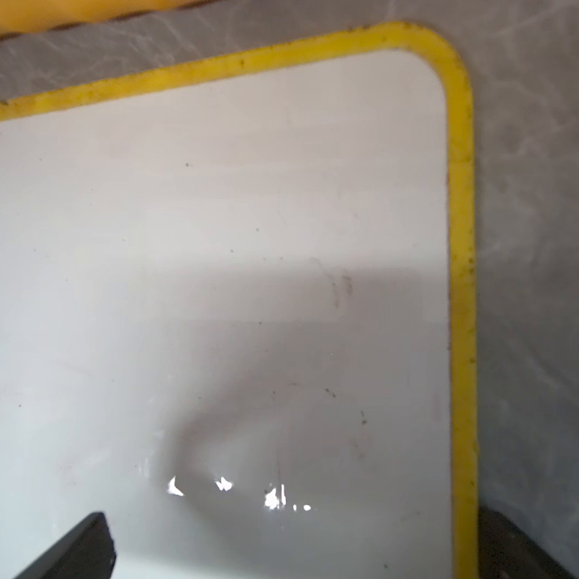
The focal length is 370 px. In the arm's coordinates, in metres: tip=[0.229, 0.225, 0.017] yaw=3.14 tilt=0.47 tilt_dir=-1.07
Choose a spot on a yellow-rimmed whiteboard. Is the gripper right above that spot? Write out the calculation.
Yellow-rimmed whiteboard: pixel (130, 304)
Where the gripper would land: (305, 511)
Gap right in the picture ~ -0.055 m
Gap up in the picture ~ 0.055 m
Picture right, in the arm's axes = (cos(yaw), sin(yaw)) = (cos(3.14), sin(3.14)) = (-1.000, 0.002)
Picture up, in the arm's axes = (-sin(yaw), cos(yaw)) = (-0.002, -1.000)
Move = gap right * picture right + gap up * picture up = -0.055 * (-1.000, 0.002) + 0.055 * (-0.002, -1.000) = (0.055, -0.055) m
Target = tip + move = (0.229, 0.225) + (0.055, -0.055) = (0.284, 0.170) m
Distance to move = sqrt(0.055**2 + (-0.055)**2) = 0.078 m
Lined up (within 0.02 m)? 0.078 >= 0.02, so no
